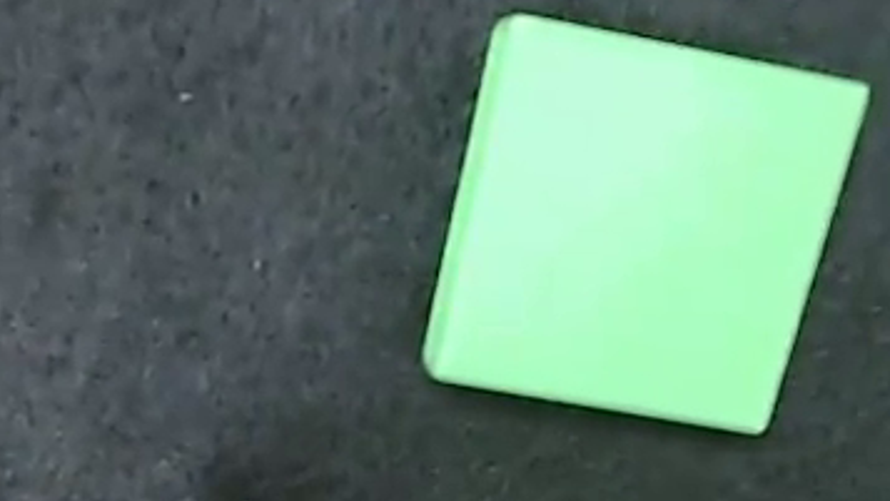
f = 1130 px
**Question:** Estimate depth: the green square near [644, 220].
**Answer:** Around 11.1 cm.

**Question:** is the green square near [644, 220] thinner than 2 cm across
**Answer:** no

